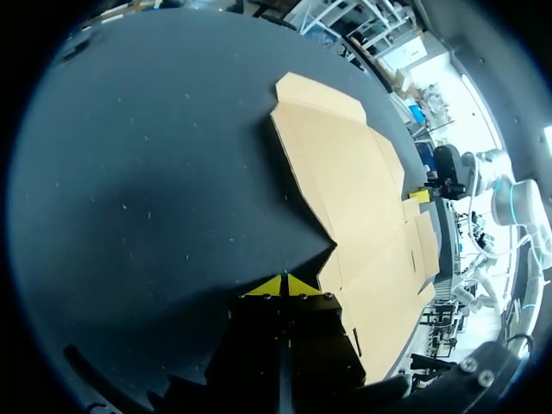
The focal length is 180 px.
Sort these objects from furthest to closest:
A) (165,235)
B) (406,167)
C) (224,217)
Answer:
1. (406,167)
2. (224,217)
3. (165,235)

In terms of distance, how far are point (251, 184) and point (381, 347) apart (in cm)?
23.8

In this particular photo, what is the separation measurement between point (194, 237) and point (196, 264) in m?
0.014

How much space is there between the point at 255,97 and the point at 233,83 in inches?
1.03

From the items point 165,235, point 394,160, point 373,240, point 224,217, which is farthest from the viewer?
point 394,160

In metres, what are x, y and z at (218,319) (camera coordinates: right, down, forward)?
(-0.036, 0.059, 0.083)

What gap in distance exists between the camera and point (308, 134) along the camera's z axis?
159 millimetres

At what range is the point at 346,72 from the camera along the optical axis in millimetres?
317

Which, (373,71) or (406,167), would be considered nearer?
(406,167)

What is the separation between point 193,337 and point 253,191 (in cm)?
9.6

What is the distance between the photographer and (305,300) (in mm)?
78

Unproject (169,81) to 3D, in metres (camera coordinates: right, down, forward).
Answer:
(-0.091, -0.105, 0.093)

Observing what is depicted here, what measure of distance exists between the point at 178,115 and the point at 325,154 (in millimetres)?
133

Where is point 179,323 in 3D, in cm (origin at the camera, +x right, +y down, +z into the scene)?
(-5.5, 5.8, 7.1)

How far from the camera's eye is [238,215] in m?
0.105

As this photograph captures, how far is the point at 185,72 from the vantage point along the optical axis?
0.337 feet

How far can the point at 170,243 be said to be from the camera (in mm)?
80

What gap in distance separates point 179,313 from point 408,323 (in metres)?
0.317

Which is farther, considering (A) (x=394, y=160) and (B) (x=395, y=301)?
(A) (x=394, y=160)

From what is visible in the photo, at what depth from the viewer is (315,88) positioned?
6.91 inches

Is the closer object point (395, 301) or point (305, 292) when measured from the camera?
point (305, 292)

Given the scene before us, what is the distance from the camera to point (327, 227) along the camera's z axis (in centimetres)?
13.4

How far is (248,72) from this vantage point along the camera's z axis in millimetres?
141
